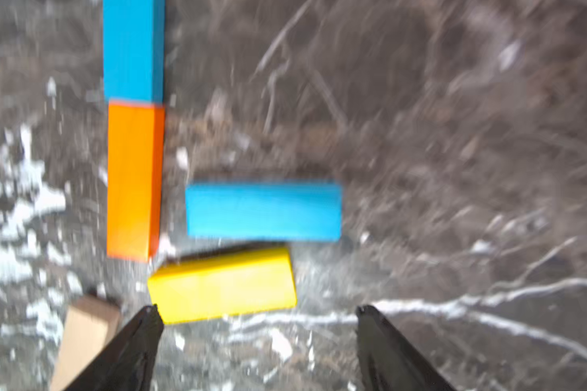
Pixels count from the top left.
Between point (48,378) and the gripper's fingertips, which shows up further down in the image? Point (48,378).
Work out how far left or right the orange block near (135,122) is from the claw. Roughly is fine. 7 cm left.
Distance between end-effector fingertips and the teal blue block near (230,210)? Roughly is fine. 7 cm.
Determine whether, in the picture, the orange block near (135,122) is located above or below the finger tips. Above.
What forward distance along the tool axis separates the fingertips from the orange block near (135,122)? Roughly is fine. 9 cm.
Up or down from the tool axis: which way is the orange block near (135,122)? Up.
